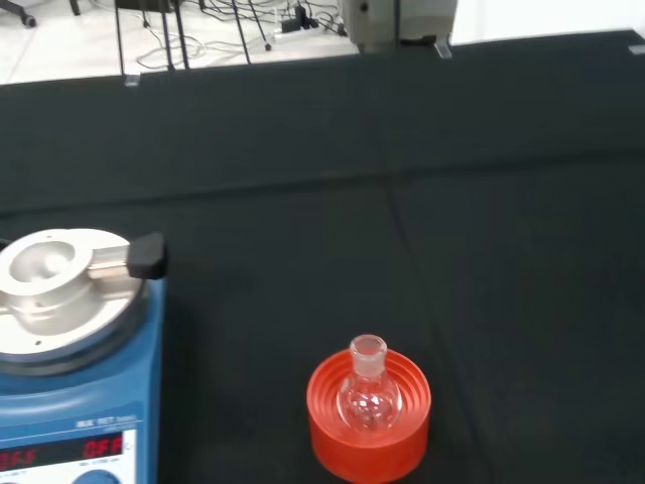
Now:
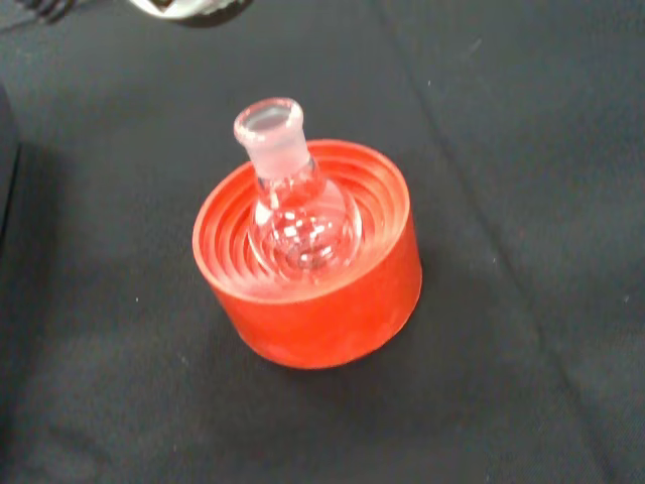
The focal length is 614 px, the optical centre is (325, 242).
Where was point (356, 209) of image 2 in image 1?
[399, 396]
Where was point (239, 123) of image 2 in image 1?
[353, 345]
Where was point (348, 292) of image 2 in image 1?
[394, 446]
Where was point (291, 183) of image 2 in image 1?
[371, 380]
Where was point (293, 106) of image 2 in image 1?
[382, 342]
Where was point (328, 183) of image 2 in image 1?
[387, 380]
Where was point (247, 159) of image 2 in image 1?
[321, 338]
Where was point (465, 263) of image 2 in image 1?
[452, 433]
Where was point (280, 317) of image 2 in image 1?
[356, 454]
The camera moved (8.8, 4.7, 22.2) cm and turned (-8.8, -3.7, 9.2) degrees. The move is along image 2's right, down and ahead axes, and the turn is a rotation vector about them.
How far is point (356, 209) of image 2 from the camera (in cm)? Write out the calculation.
In image 1: (399, 396)
Lens distortion: small
Without the rotation = (399, 396) rotated by (8.8, 3.7, -9.2) degrees = (453, 284)
Disparity in x = 453 - 356 = 97 px
Pixels from centre = 453 - 325 = 128 px
Depth = (focal length * move right - pixels from centre * move ahead) / disparity = (614 * 8.8 - 128 * 22.2) / 97 = (5403.2 - 2841.6) / 97 = 2561.6 / 97 = 26.4 cm
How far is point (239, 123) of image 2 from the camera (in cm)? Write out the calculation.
In image 1: (353, 345)
Lens distortion: small
Without the rotation = (353, 345) rotated by (8.8, 3.7, -9.2) degrees = (401, 242)
Disparity in x = 401 - 239 = 162 px
Pixels from centre = 401 - 325 = 76 px
Depth = (focal length * move right - pixels from centre * move ahead) / disparity = (614 * 8.8 - 76 * 22.2) / 162 = (5403.2 - 1687.2) / 162 = 3716 / 162 = 22.9 cm
